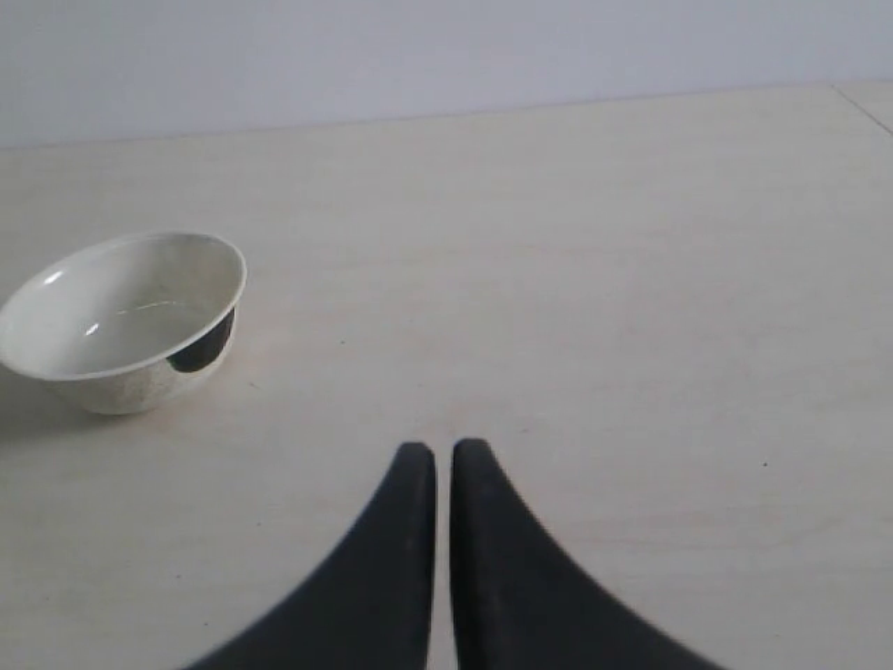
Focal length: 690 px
Distance from the claw tips to the white bowl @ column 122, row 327 is estimated at 13.6 inches.
